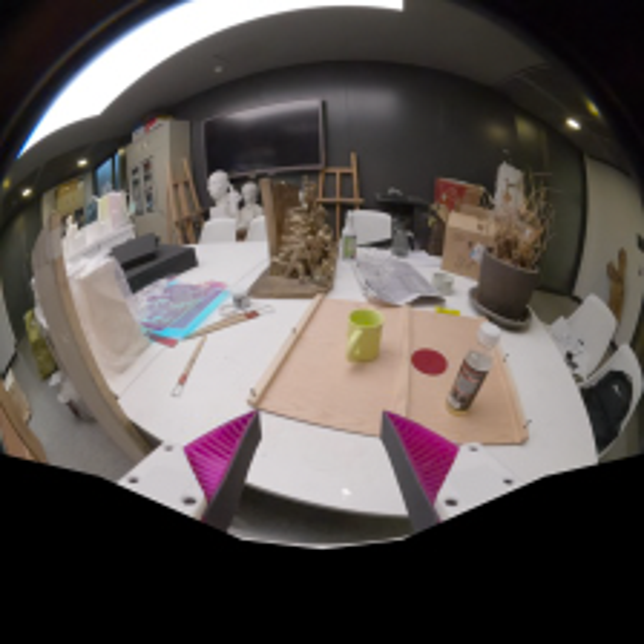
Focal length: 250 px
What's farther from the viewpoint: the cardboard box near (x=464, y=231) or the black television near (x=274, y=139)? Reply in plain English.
The black television, I'd say.
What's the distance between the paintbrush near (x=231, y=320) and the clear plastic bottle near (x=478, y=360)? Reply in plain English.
I'd say 0.632 meters.
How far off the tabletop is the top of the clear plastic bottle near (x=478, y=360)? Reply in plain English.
Its top is 0.189 meters up.
